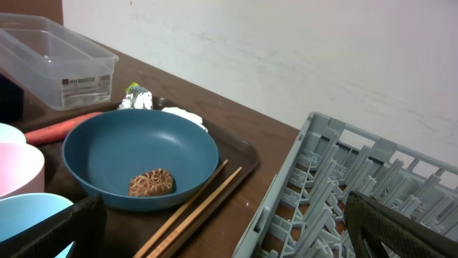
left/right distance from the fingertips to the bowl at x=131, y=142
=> Left by 16.0 cm
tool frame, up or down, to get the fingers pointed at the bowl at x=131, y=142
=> Down
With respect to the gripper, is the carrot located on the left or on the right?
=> Left
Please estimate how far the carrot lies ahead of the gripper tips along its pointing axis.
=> 23.3 cm
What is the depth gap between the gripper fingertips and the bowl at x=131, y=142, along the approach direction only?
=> 26.7 cm
